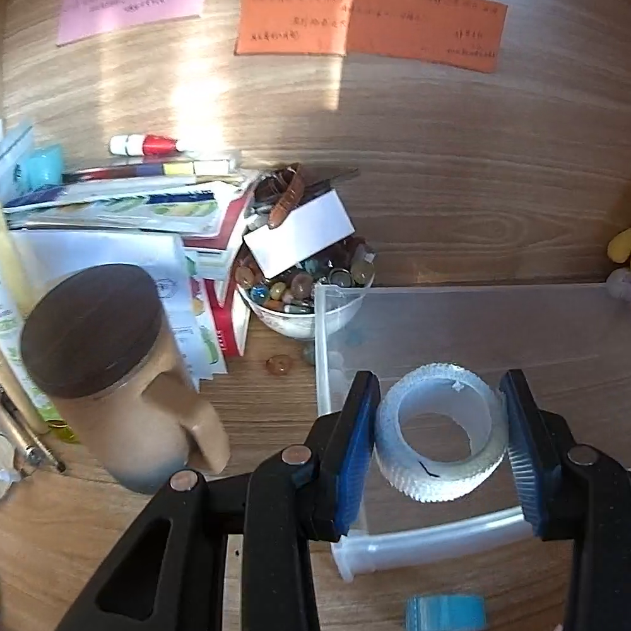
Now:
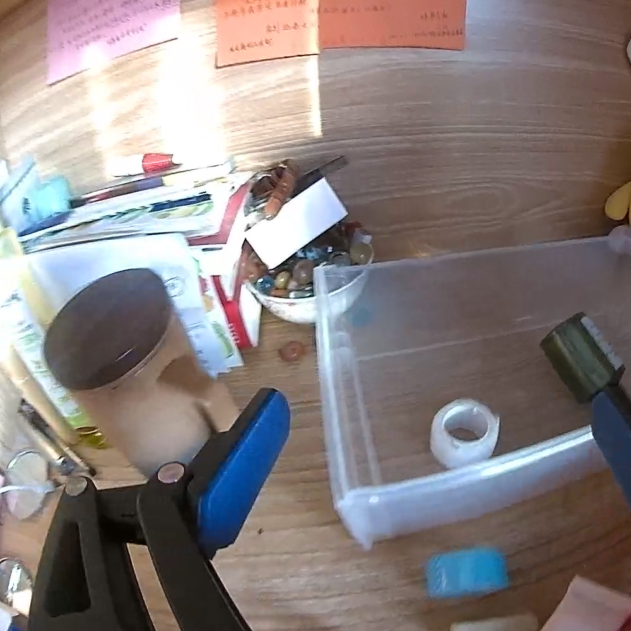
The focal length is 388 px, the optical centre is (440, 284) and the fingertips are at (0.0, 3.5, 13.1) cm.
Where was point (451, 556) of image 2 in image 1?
[432, 596]
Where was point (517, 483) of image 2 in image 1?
[507, 531]
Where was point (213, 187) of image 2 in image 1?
[217, 187]
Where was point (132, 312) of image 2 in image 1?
[119, 316]
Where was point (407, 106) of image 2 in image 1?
[429, 124]
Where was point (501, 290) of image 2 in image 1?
[500, 325]
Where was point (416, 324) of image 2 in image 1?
[411, 350]
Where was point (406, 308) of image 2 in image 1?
[402, 334]
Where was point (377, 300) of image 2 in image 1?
[374, 323]
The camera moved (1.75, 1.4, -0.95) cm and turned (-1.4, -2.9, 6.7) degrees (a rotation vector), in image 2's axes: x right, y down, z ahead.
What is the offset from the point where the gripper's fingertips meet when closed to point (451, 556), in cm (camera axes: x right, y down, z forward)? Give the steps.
In image 1: (432, 596)
Lens distortion: too large to triangulate
Depth: about 14.5 cm
Right of the camera: about 0.5 cm
Down from the camera: about 12.4 cm
Offset = (right, down, depth) - fingertips = (0.5, 12.4, 14.5) - (0.0, 3.5, 13.1) = (0.5, 8.9, 1.4) cm
Is that point where the fingertips would close? no
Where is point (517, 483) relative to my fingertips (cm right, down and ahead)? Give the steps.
In image 1: (507, 531)
Lens distortion: too large to triangulate
Depth: about 17.0 cm
Right of the camera: about 3.8 cm
Down from the camera: about 9.8 cm
Offset = (right, down, depth) - fingertips = (3.8, 9.8, 17.0) - (0.0, 3.5, 13.1) = (3.8, 6.3, 3.9) cm
Is that point where the fingertips would close? no
